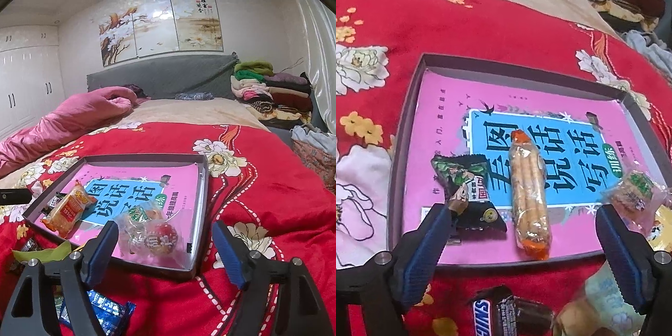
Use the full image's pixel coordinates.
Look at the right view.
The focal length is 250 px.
[request] Could you tell me whether the long orange biscuit pack seen at (528, 193) would fit into a gap 4.5 cm wide? Return a boolean.
[reply] true
[request] What's the distance between the yellow packet seen at (668, 227) and the long orange biscuit pack seen at (528, 193)? Measure in cm.
[reply] 12.4 cm or so.
